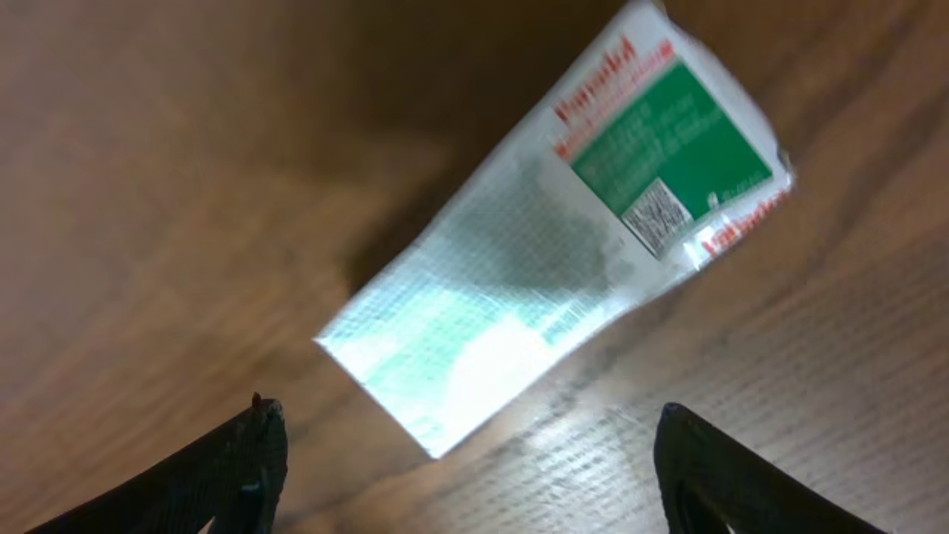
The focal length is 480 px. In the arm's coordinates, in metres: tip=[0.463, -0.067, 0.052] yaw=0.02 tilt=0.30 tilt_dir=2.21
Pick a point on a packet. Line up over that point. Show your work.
Packet: pixel (638, 172)
Going straight down, the gripper lands at: (493, 370)
Gap right in the picture ≈ 0.033 m
Gap up in the picture ≈ 0.052 m
Picture right, in the arm's axes = (cos(yaw), sin(yaw)) = (cos(0.02), sin(0.02)) = (1.000, 0.020)
Picture up, in the arm's axes = (-sin(yaw), cos(yaw)) = (-0.020, 1.000)
Move = gap right × picture right + gap up × picture up = 0.033 × (1.000, 0.020) + 0.052 × (-0.020, 1.000) = (0.032, 0.053) m
Target = tip + move = (0.463, -0.067) + (0.032, 0.053) = (0.495, -0.014) m
Length of the move = √(0.032² + 0.053²) = 0.062 m
Lined up before the move (within 0.02 m)? 0.062 ≥ 0.02, so no
